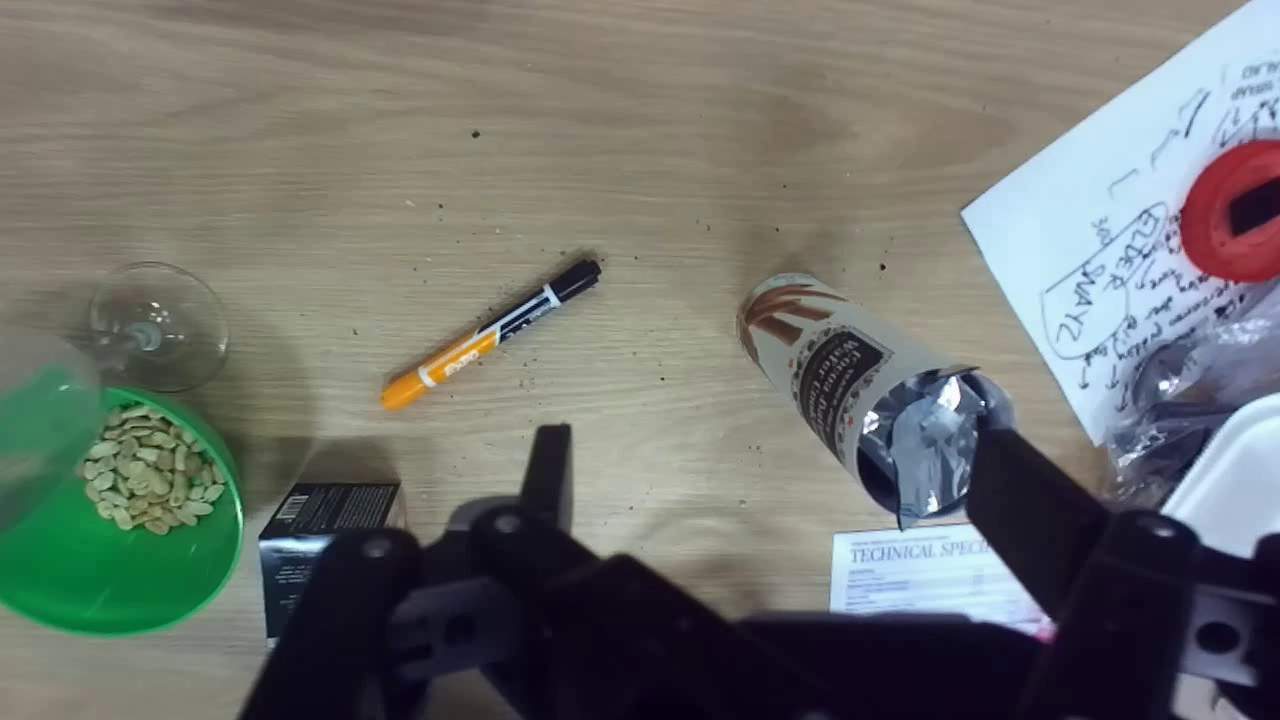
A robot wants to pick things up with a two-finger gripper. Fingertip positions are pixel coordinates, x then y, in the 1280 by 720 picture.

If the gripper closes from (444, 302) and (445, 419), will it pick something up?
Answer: Yes

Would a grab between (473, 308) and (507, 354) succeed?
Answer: Yes

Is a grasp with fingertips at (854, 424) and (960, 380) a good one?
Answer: No

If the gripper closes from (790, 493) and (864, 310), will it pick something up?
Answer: No

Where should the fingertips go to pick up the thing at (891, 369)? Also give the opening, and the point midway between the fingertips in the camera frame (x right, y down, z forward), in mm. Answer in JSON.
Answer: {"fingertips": [[847, 500], [968, 339]], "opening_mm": 82, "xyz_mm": [110, 24, 302]}

